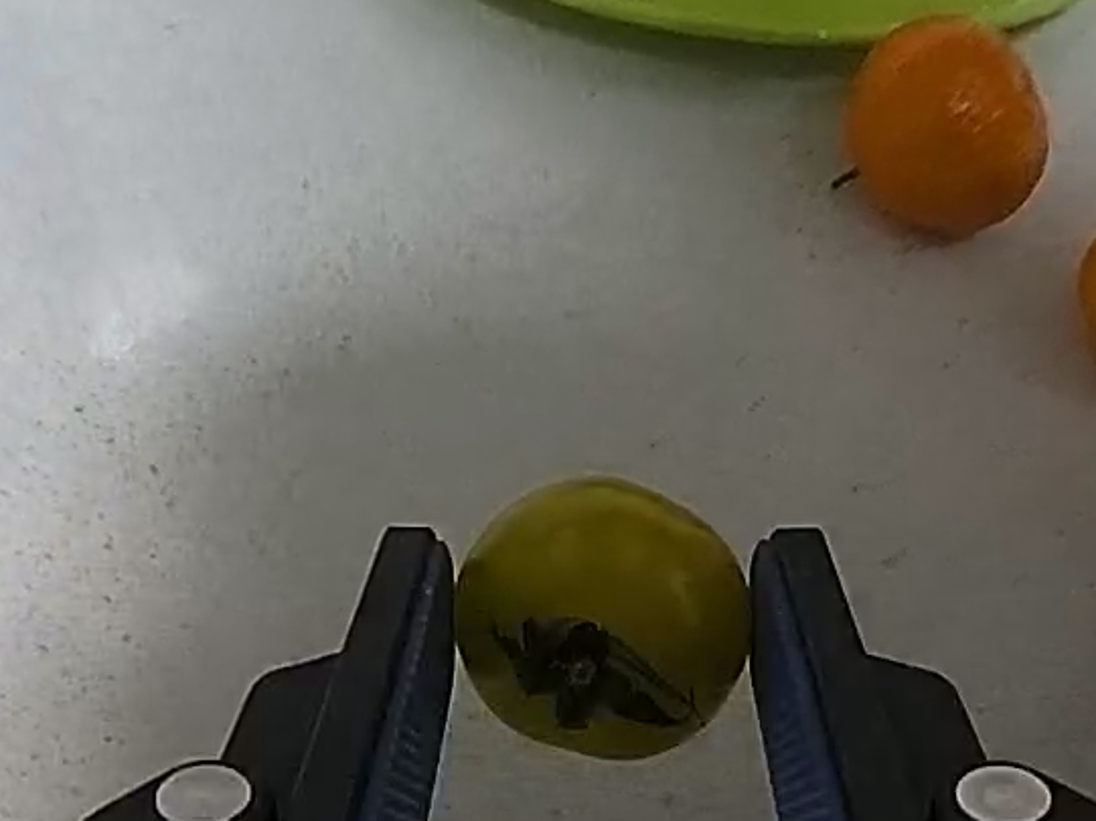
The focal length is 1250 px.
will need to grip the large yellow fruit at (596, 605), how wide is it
1.1 inches
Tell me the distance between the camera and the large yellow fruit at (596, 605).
4.4 inches
